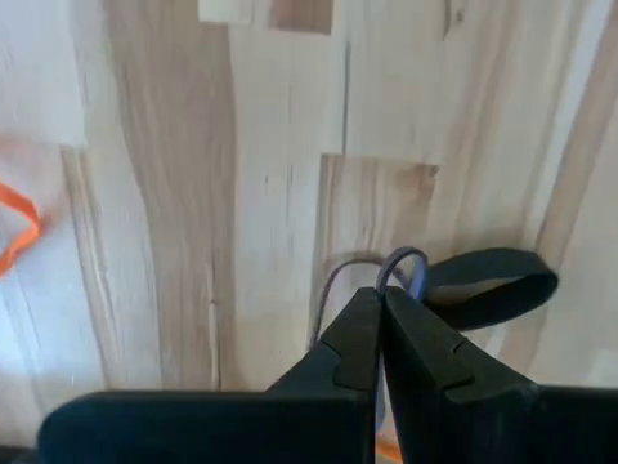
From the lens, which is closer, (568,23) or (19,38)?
(568,23)

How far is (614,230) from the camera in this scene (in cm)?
15.2

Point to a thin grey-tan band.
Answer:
(395, 263)

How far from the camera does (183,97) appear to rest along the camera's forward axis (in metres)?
0.15

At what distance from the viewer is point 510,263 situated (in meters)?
0.15

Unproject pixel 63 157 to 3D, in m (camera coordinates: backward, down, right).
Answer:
(-0.167, -0.028, -0.093)

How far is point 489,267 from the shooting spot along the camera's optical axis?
151 millimetres

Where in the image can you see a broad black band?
(488, 286)

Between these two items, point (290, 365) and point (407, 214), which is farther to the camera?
point (290, 365)

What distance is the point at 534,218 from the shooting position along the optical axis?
0.15 metres

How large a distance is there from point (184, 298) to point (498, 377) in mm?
153

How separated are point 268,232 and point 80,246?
0.08 meters

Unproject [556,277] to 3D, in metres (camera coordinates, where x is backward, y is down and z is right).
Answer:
(-0.144, 0.017, 0.090)

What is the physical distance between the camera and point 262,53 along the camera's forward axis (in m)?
0.14

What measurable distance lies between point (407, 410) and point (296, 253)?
0.10 meters

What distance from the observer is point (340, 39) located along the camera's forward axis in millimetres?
138

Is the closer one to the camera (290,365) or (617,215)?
(617,215)

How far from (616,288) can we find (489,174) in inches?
2.98

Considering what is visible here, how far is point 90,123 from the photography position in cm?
16.0
